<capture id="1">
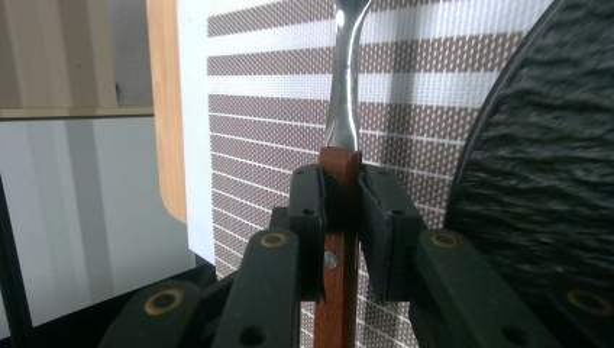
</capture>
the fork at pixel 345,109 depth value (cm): 9.3
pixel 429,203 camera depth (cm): 11.8
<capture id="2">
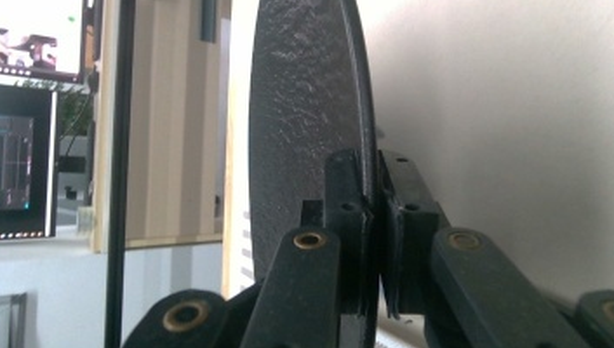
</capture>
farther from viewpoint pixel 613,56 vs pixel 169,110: pixel 169,110
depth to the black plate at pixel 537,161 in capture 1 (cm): 7.8
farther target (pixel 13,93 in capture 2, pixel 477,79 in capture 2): pixel 13,93 in capture 2
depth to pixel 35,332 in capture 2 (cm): 121.4
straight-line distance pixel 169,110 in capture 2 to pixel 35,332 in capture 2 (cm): 84.4
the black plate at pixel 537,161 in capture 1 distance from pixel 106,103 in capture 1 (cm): 128.3
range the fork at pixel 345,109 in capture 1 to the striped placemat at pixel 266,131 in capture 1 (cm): 8.6
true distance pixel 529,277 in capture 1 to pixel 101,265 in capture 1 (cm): 132.0
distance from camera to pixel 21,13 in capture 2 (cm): 151.6
